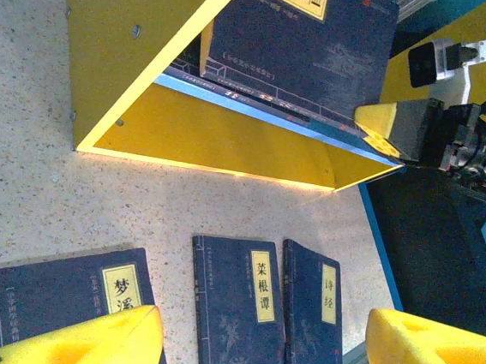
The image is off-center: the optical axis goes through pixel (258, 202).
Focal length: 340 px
Operator: From the spot where the gripper fingertips meet, where is the navy book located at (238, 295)? I want three numbers in centimetres, along the camera axes x forward, y right, z down.
Robot: [31.7, -2.6, 7.9]
Operator: Determine where the yellow label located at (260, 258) lies with respect to the gripper's fingertips, reporting x, y, z in centimetres with camera axes x forward, y right, z down.
Robot: [36.1, 0.0, 4.1]
